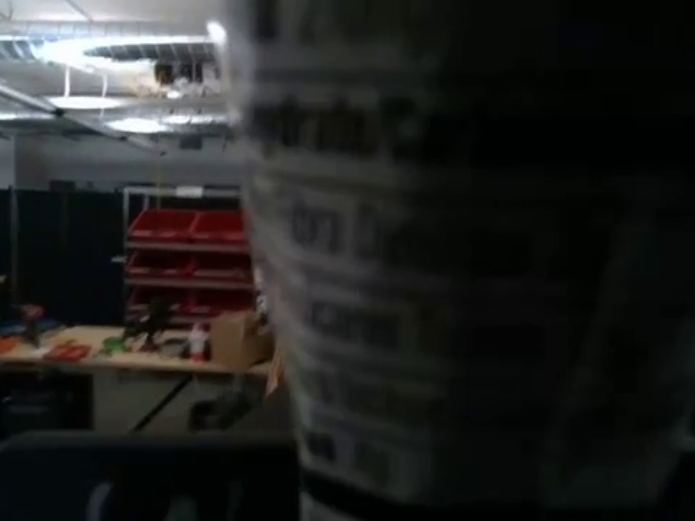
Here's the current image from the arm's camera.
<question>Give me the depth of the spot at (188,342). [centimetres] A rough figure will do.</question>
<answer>~283 centimetres</answer>
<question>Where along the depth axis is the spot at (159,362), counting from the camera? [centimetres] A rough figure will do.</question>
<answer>~263 centimetres</answer>
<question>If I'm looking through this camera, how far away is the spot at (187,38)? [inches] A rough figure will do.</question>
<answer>~144 inches</answer>
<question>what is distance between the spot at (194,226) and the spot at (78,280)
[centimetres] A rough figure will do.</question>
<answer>~123 centimetres</answer>
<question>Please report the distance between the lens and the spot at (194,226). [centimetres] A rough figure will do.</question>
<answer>~464 centimetres</answer>
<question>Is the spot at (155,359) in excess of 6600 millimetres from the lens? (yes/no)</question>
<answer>no</answer>
